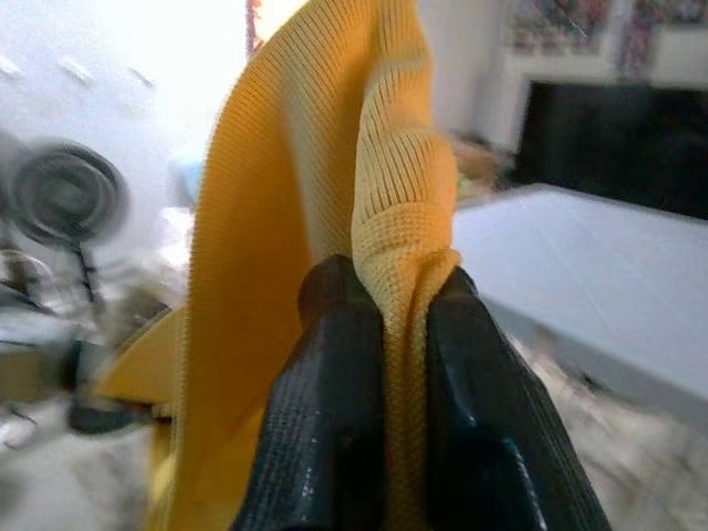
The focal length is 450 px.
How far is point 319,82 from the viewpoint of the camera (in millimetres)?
101

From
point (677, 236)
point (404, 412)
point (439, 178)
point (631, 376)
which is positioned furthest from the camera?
point (677, 236)

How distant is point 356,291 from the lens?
2.79 inches

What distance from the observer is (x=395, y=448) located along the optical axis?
0.201 ft

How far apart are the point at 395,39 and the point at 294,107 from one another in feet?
0.090

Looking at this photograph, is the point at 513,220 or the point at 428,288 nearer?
the point at 428,288

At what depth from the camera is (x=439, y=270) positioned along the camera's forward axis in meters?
0.073

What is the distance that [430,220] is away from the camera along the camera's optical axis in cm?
7.7

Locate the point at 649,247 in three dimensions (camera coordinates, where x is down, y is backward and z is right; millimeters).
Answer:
(-28, -858, 569)

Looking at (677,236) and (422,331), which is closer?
(422,331)

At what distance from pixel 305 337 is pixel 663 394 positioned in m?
0.548

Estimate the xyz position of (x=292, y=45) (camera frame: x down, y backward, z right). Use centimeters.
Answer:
(-4.9, -10.2, -1.4)

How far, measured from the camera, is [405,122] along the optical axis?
0.300 ft

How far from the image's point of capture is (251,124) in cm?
10.7

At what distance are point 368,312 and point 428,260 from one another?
1.5cm

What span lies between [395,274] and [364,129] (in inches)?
1.41

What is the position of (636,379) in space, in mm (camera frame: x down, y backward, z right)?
(131, -493, 312)

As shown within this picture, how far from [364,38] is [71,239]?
1173 mm

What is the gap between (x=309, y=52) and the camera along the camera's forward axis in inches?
3.97

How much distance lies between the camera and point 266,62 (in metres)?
0.105

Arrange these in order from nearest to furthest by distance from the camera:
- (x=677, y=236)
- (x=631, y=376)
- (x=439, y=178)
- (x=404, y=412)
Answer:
(x=404, y=412), (x=439, y=178), (x=631, y=376), (x=677, y=236)

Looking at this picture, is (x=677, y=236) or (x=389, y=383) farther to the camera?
(x=677, y=236)

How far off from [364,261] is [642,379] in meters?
0.535
